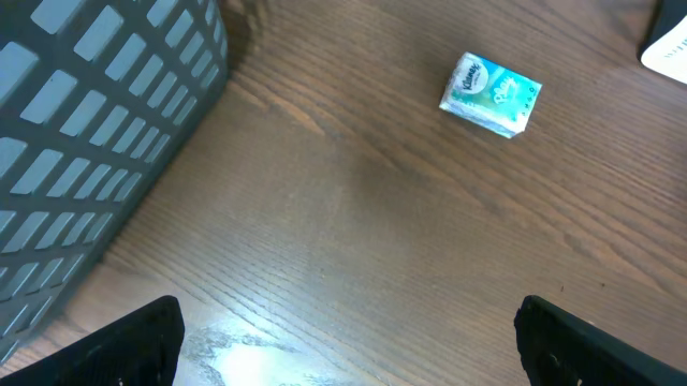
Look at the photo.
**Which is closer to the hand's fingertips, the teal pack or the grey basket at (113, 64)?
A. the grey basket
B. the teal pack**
A.

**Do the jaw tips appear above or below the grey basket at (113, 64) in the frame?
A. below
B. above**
A.

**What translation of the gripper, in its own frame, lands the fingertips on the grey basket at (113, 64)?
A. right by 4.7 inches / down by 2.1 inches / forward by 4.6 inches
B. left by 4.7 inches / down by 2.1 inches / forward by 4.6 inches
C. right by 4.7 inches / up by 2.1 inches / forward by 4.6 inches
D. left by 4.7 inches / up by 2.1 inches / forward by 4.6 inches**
D.

